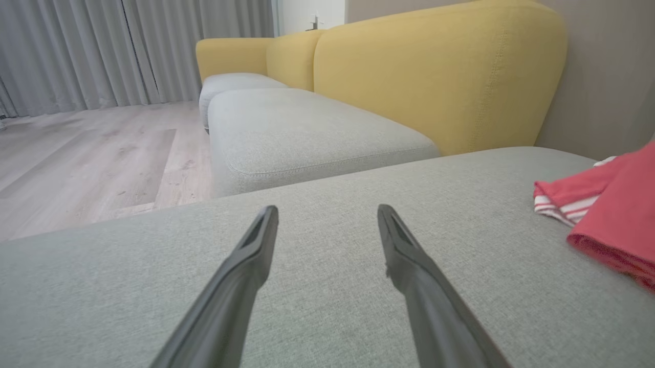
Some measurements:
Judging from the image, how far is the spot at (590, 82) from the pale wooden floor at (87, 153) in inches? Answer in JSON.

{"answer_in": 91.8}

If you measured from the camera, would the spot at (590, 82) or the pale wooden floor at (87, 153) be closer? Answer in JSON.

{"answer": "spot at (590, 82)"}

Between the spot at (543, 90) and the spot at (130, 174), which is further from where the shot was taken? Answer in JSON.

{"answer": "spot at (130, 174)"}

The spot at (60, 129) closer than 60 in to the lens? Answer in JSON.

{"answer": false}

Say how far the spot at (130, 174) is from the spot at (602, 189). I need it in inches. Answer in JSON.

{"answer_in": 63.3}

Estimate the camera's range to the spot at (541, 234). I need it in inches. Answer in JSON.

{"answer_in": 9.4}

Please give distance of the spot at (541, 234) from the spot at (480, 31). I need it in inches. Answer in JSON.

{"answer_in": 21.9}

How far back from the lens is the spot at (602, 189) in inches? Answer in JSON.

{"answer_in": 9.7}

